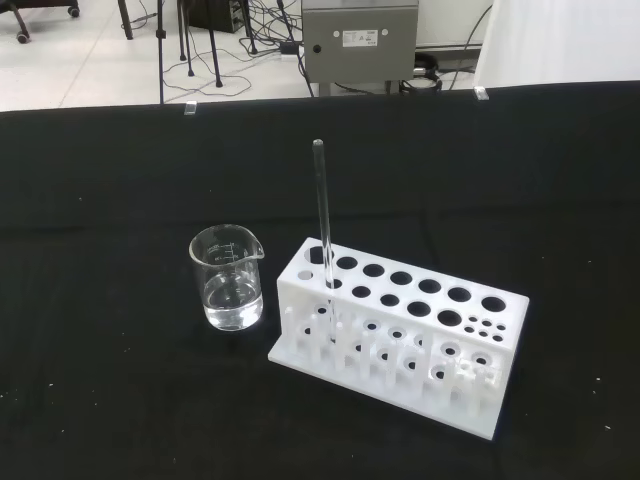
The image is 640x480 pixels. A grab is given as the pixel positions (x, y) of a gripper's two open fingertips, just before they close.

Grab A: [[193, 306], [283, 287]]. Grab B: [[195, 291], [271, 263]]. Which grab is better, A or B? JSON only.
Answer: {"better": "B", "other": "slips"}

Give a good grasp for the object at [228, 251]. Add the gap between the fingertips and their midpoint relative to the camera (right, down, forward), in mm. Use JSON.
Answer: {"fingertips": [[185, 273], [271, 258]], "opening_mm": 90, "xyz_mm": [-98, 26, 636]}

